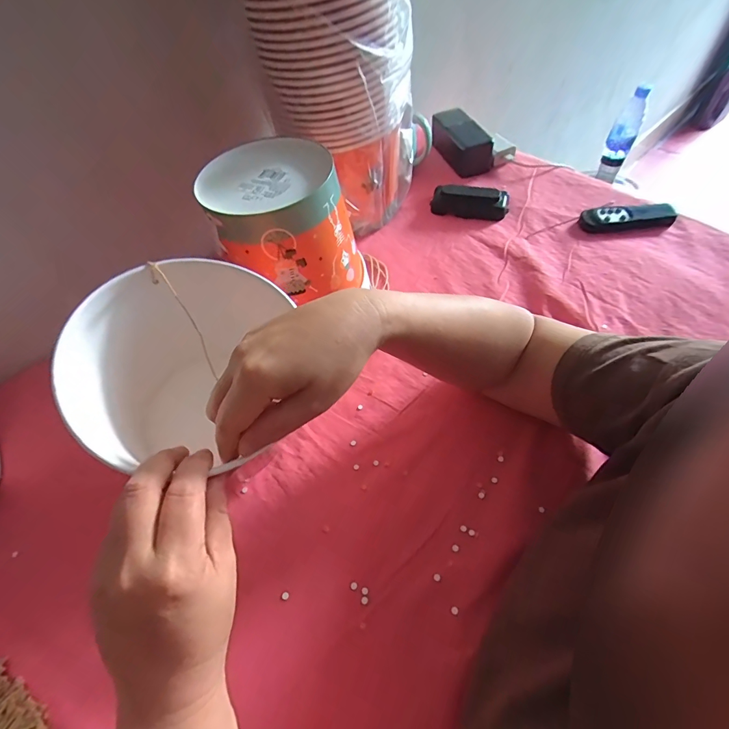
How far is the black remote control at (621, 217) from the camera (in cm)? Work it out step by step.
Edge pixels: (578, 222), (678, 214)
Actual size parallel to the image plane: about 13.2 cm
Size in pixels = sqrt((678 - 578)^2 + (222 - 214)^2) = 100 px
Focal length: about 390 px
Distance = focal length * actual size / size in pixels = 390 * 13.2 / 100 = 51.5 cm
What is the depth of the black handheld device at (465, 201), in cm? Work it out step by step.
Edge pixels: (431, 199), (508, 206)
Actual size parallel to the image plane: about 11.0 cm
Size in pixels = sqrt((508 - 431)^2 + (206 - 199)^2) = 77 px
Distance = focal length * actual size / size in pixels = 390 * 11.0 / 77 = 55.7 cm
